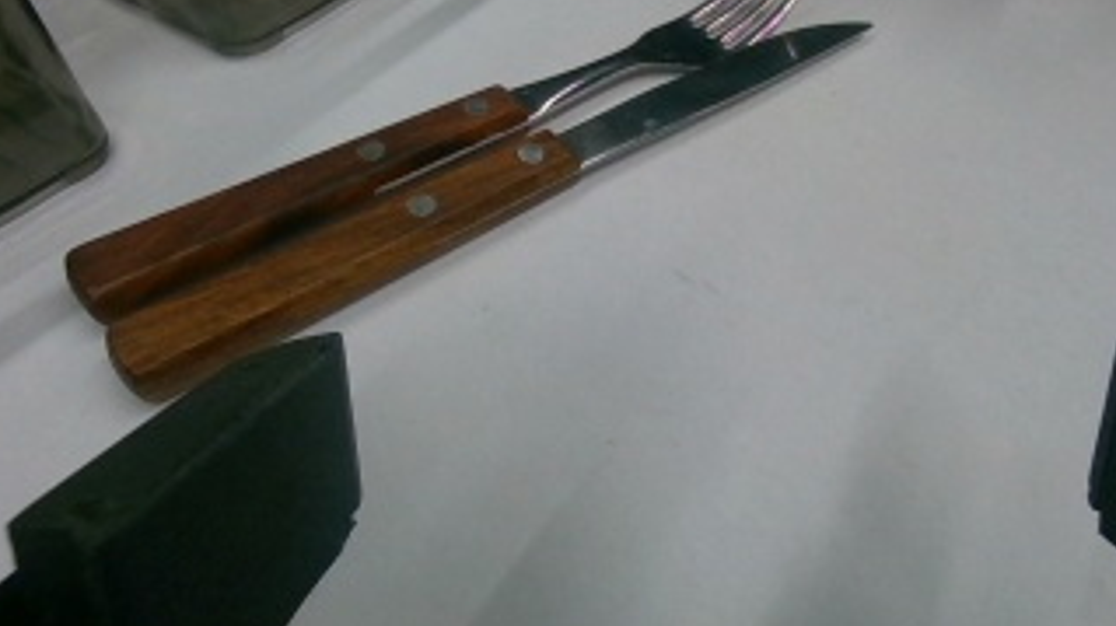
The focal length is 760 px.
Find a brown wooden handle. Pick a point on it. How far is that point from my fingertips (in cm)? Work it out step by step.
Where the fingertips would meet: at (719, 359), depth ≈ 11.4 cm
Brown wooden handle: at (176, 246), depth ≈ 14.5 cm
Forward = object depth - fingertip depth = 14.5 - 11.4 = 3.1 cm
Right of the fingertips ≈ -10.2 cm
Down from the fingertips ≈ -1.9 cm
Distance = √(forward² + right² + down²) = √(3.1² + (-10.2)² + (-1.9)²) = 10.8 cm
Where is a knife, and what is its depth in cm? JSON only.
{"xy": [218, 319], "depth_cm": 13.6}
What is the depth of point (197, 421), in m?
0.070
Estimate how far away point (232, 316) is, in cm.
13.7
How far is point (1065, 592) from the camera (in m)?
0.129
